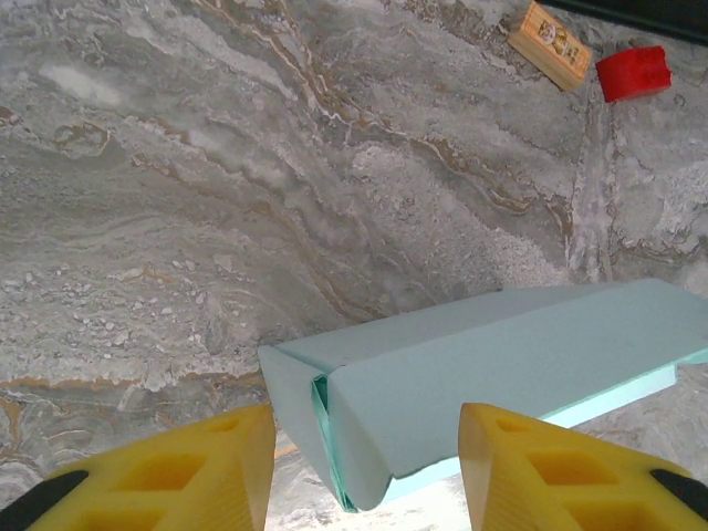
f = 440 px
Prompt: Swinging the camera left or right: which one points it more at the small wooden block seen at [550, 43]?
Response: right

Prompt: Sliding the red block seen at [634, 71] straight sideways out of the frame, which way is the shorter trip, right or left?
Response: right

